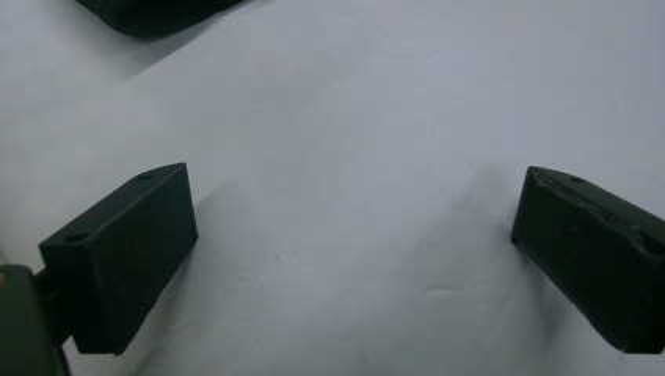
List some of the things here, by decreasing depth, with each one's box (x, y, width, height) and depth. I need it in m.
- black object: [511, 168, 154, 186], 0.068 m
- black object: [0, 163, 198, 213], 0.063 m

